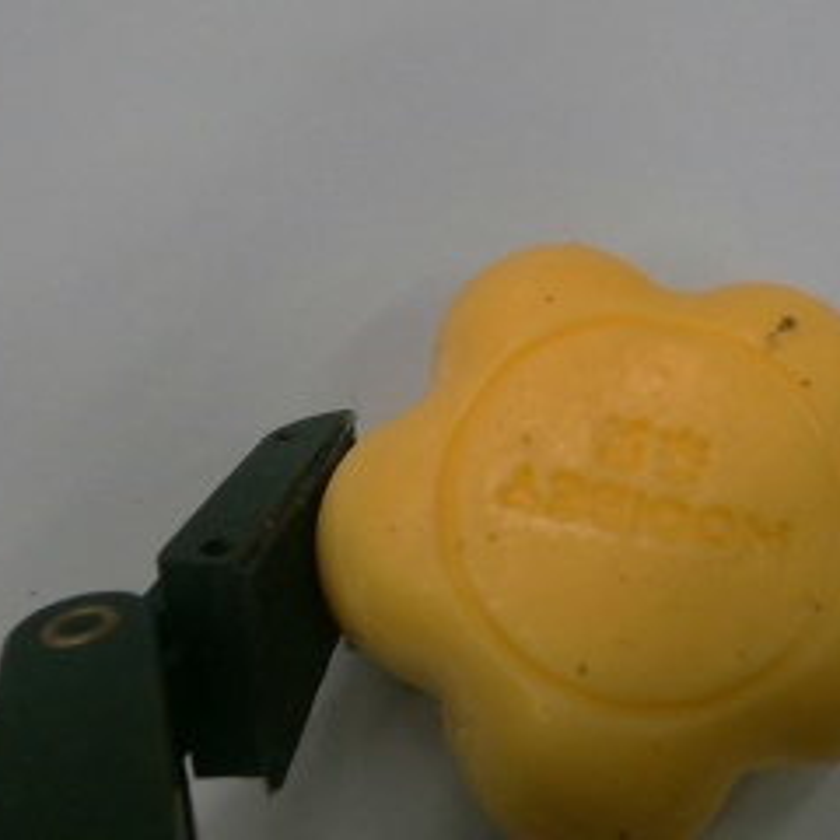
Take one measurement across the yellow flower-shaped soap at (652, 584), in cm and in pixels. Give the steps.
True span ≈ 5.2 cm
Edges: (497, 268), (744, 771)
Span in the image = √((744 - 497)² + (771 - 268)²) = 560 px
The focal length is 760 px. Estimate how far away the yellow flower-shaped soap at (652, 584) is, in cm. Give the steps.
Depth = focal length · true span / span in the image = 760 · 5.2 / 560 = 7.1 cm
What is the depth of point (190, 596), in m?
0.065
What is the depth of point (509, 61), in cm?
13.2
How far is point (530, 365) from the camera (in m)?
0.069
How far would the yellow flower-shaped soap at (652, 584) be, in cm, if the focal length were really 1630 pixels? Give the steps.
Depth = focal length · true span / span in the image = 1630 · 5.2 / 560 = 15.1 cm
